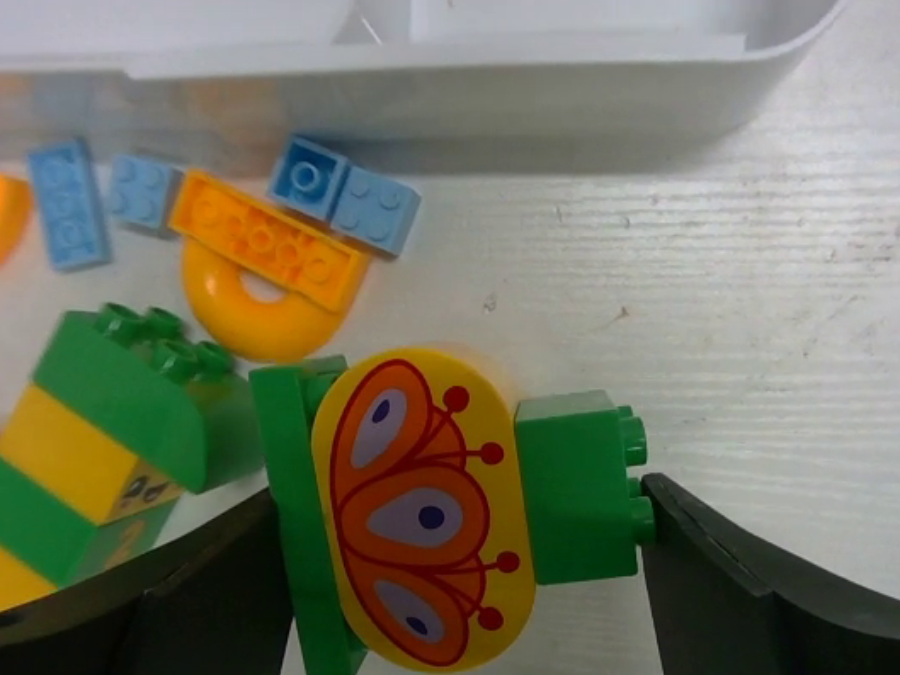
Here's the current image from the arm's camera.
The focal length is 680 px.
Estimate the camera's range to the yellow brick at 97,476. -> Approximately 15.0 cm
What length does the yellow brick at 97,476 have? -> Approximately 3.5 cm
